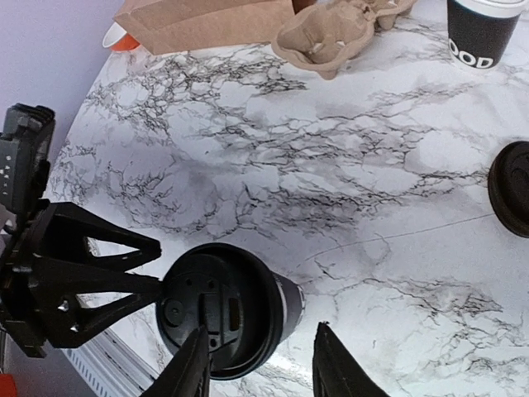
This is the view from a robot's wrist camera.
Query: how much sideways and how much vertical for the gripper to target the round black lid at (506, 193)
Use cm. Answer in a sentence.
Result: For the TCP to aim directly at the round black lid at (506, 193), the required in-plane correction is 20.9 centimeters to the right and 1.2 centimeters up.
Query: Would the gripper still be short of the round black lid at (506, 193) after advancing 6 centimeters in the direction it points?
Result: yes
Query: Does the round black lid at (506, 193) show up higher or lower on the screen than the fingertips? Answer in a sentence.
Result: The round black lid at (506, 193) is higher in the photo.
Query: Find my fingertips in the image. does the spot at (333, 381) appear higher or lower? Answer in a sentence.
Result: In the image, the spot at (333, 381) appears lower than the fingertips.
